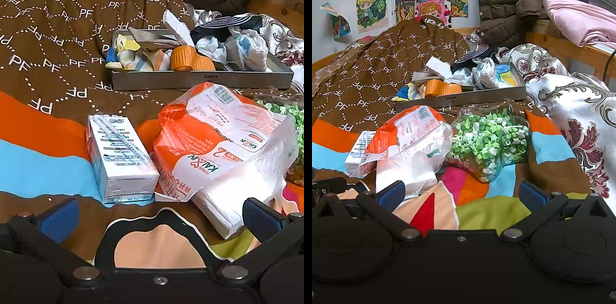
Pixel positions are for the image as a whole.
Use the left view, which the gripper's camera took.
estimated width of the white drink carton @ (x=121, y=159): 0.059 metres
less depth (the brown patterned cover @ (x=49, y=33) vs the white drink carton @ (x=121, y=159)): The white drink carton
